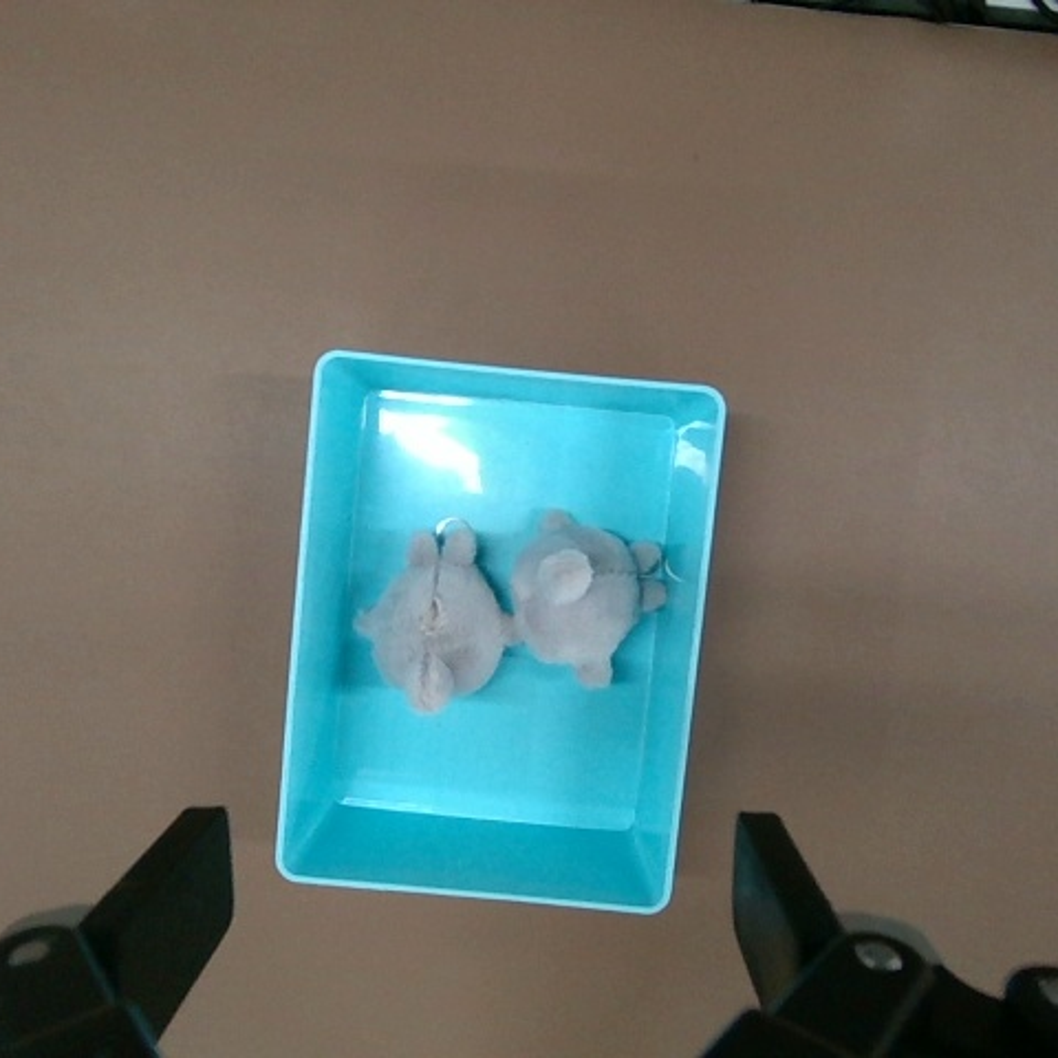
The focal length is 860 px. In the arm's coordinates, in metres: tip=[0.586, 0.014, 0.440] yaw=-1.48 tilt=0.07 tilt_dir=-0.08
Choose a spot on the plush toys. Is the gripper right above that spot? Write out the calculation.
Plush toys: at (574, 600)
Going straight down, the gripper lands at: (515, 619)
Gap right in the picture ~ 0.037 m
Gap up in the picture ~ 0.015 m
Picture right, in the arm's axes = (cos(yaw), sin(yaw)) = (cos(-1.48), sin(-1.48)) = (0.091, -0.996)
Picture up, in the arm's axes = (-sin(yaw), cos(yaw)) = (0.996, 0.091)
Move = gap right * picture right + gap up * picture up = 0.037 * (0.091, -0.996) + 0.015 * (0.996, 0.091) = (0.018, -0.035) m
New position = tip + move = (0.586, 0.014) + (0.018, -0.035) = (0.604, -0.021) m
Distance to move = sqrt(0.018**2 + (-0.035)**2) = 0.039 m
Lined up (within 0.02 m)? 0.039 >= 0.02, so no
